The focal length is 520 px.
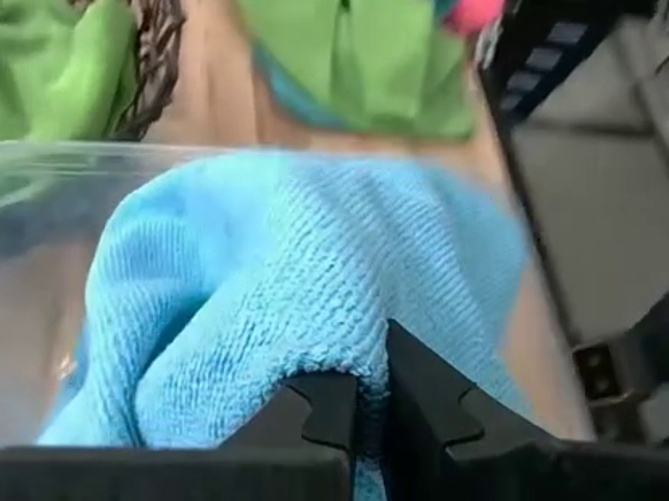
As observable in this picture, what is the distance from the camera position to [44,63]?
13.22 inches

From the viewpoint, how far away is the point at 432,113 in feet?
1.54

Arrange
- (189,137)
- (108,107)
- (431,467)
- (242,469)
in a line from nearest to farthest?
1. (242,469)
2. (431,467)
3. (108,107)
4. (189,137)

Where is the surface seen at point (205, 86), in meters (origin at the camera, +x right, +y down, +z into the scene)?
(-0.107, -0.136, 0.428)

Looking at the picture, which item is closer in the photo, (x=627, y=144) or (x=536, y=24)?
(x=536, y=24)

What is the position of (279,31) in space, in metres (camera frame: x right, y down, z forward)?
(-0.046, -0.184, 0.438)

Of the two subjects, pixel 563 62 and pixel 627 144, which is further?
pixel 627 144

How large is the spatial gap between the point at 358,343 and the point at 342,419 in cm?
1.8

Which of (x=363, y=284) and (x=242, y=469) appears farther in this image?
(x=363, y=284)

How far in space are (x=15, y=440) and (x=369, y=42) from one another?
386 millimetres

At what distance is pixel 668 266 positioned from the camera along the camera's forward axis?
166.6 centimetres

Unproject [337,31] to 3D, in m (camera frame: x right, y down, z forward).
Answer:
(0.002, -0.187, 0.446)

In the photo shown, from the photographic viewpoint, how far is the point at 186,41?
1.455 ft

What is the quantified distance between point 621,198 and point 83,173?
1867 millimetres

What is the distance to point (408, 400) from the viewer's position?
0.07 m

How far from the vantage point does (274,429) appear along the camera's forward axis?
0.06m

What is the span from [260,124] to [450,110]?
0.18 meters

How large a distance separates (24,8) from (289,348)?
1.241 feet

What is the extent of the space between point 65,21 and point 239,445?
38.5cm

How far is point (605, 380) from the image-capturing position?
14.97 inches

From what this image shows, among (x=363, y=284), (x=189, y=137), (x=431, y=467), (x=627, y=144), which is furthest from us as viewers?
(x=627, y=144)

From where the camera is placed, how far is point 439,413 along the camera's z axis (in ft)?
0.22

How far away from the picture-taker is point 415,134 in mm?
463
